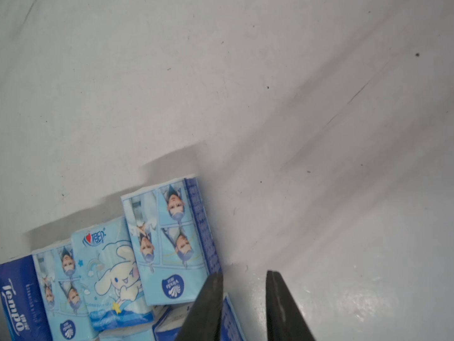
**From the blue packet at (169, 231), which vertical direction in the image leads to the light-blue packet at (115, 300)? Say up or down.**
down

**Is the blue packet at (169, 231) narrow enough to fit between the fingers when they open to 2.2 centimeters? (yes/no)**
No.

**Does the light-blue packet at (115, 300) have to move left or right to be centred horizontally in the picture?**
right

